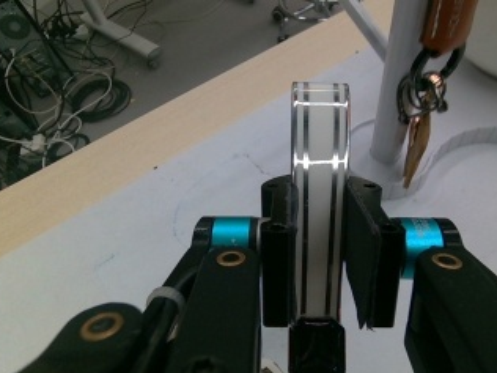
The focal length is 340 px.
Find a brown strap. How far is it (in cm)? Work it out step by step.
Pixel: (441, 40)
Endpoints: (427, 22), (469, 31)
Size in pixels = √((469 - 427)² + (31 - 22)²) = 43 px
Actual size ≈ 1.6 cm
Distance = focal length × actual size / size in pixels = 340 × 1.6 / 43 = 12.7 cm
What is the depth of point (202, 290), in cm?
6.0
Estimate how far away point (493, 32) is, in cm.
20.5
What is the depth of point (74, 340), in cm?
5.2
